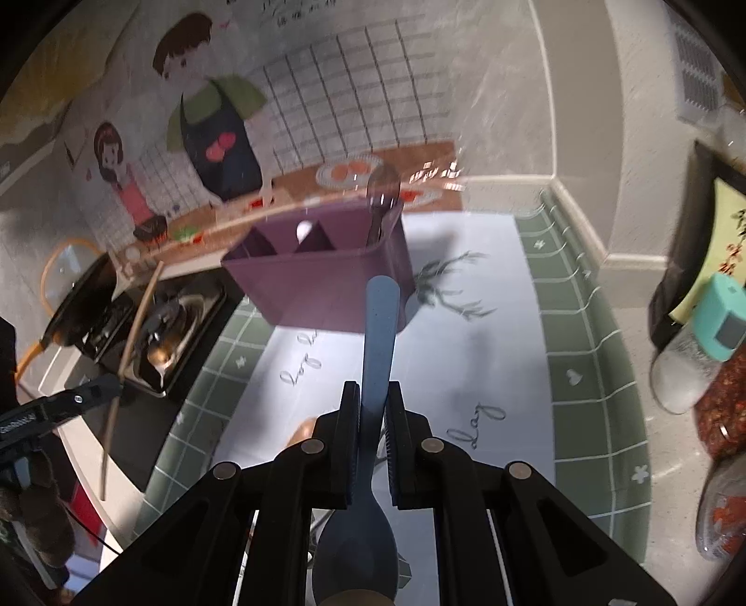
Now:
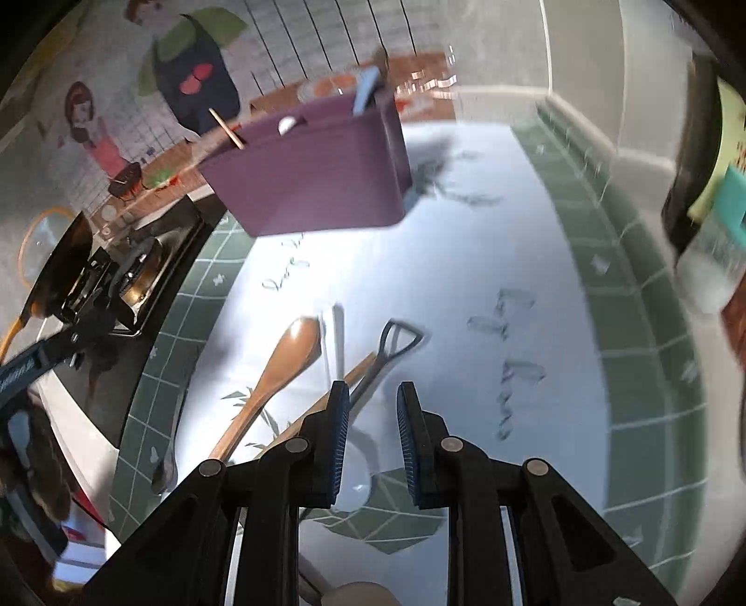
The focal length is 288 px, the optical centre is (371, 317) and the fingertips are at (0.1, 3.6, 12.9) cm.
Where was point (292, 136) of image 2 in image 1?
[307, 259]
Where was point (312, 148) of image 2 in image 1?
[326, 270]
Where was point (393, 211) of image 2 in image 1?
[395, 324]
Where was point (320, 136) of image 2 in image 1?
[332, 262]
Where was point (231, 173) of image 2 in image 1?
[251, 274]
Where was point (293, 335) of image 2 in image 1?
[306, 432]
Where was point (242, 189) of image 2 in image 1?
[262, 287]
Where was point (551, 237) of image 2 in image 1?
[532, 349]
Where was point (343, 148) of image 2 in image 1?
[352, 272]
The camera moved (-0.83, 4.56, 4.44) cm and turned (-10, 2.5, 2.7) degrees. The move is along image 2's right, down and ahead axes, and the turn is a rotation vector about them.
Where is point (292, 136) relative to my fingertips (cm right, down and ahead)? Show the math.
Same point in image 1: (307, 259)
Lens distortion: too large to triangulate
Depth ≈ 17.2 cm
Right of the camera ≈ -5.7 cm
Down from the camera ≈ -13.0 cm
Offset = (right, down, depth) - fingertips = (-5.7, -13.0, 17.2) - (0.1, 3.6, 12.9) = (-5.8, -16.6, 4.3) cm
Between the fingers? no
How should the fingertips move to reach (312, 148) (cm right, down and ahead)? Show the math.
Same point in image 1: (326, 270)
Lens distortion: too large to triangulate
Depth ≈ 17.9 cm
Right of the camera ≈ -4.3 cm
Down from the camera ≈ -12.2 cm
Offset = (right, down, depth) - fingertips = (-4.3, -12.2, 17.9) - (0.1, 3.6, 12.9) = (-4.4, -15.8, 5.0) cm
Between the fingers? no
